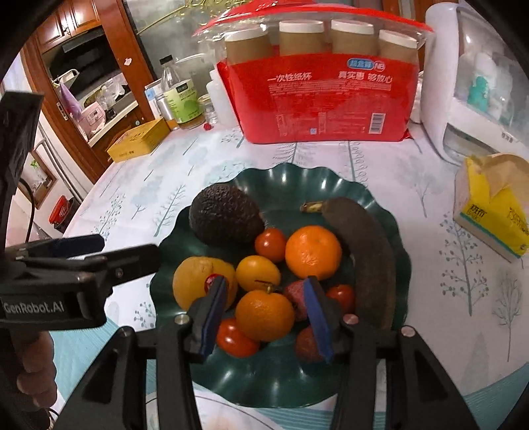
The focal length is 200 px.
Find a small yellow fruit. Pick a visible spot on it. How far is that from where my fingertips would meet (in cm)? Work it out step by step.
Where the fingertips would meet: at (267, 283), depth ≈ 12.9 cm
Small yellow fruit: at (258, 273), depth ≈ 15.1 cm
Ahead = object depth − fingertip depth = 15.1 − 12.9 = 2.2 cm
Right of the fingertips ≈ -0.6 cm
Down from the fingertips ≈ -0.2 cm
Straight-line distance = √(ahead² + right² + down²) = √(2.2² + (-0.6)² + (-0.2)²) = 2.3 cm
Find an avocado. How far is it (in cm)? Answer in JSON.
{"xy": [225, 218], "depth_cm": 16.6}
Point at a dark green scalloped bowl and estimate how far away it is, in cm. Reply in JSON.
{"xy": [281, 380], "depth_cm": 11.9}
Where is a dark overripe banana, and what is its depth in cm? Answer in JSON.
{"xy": [367, 258], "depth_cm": 13.6}
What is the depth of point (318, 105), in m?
0.229
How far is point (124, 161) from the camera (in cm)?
42.9
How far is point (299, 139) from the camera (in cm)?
28.9
